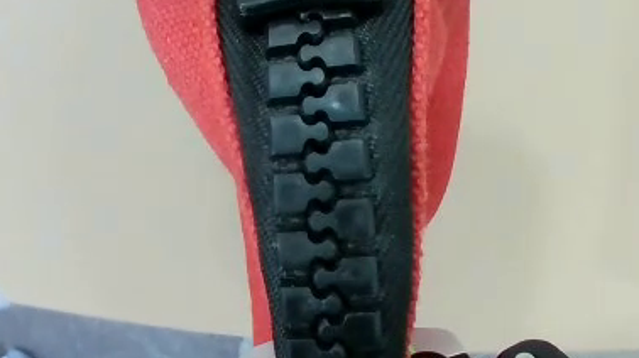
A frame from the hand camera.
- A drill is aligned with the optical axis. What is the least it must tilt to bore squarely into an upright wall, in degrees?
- roughly 71°
